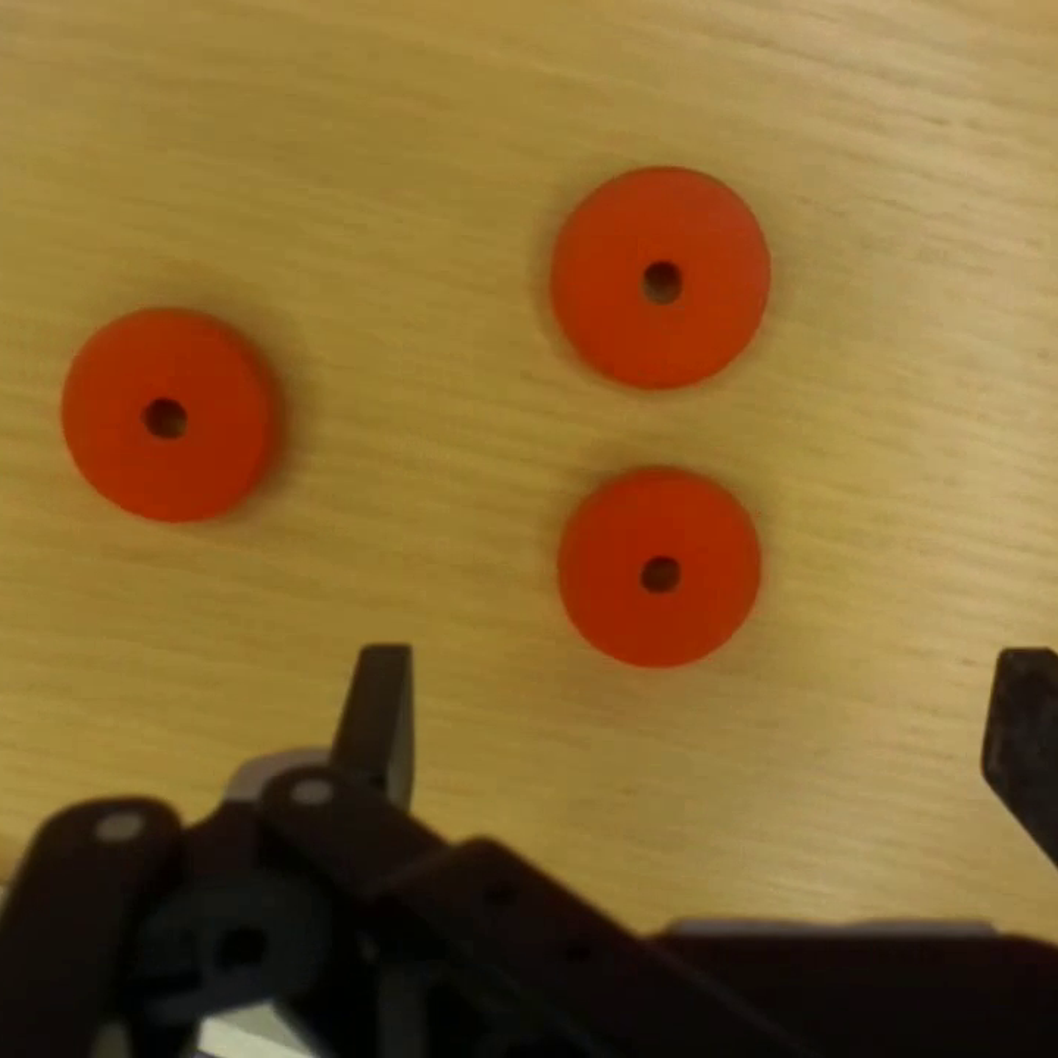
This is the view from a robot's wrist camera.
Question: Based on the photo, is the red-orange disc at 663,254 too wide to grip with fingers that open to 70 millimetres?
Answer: No.

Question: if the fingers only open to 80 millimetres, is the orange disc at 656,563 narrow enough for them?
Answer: Yes.

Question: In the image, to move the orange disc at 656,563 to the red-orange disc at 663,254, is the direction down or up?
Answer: up

